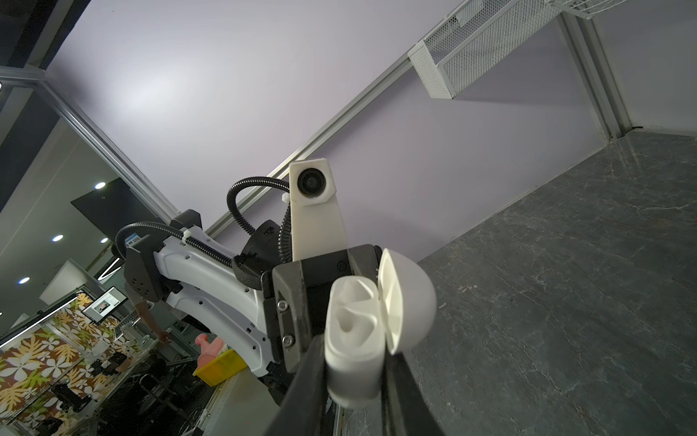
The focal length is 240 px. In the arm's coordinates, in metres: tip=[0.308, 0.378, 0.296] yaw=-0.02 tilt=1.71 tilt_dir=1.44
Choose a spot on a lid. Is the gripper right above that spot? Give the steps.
Lid: pixel (405, 286)
Spot straight below the gripper: (352, 351)
Gap right in the picture ≈ 0.032 m
Gap up in the picture ≈ -0.002 m
Picture right, in the arm's axes = (cos(yaw), sin(yaw)) = (cos(-0.02), sin(-0.02)) = (1.000, -0.020)
Picture up, in the arm's axes = (-sin(yaw), cos(yaw)) = (0.020, 1.000)
Move = gap right × picture right + gap up × picture up = 0.032 × (1.000, -0.020) + (-0.002) × (0.020, 1.000) = (0.032, -0.003) m
Target = tip + move = (0.308, 0.378) + (0.032, -0.003) = (0.340, 0.375) m
Distance to move = √(0.032² + (-0.003)²) = 0.032 m
Lined up (within 0.02 m)? 0.032 ≥ 0.02, so no
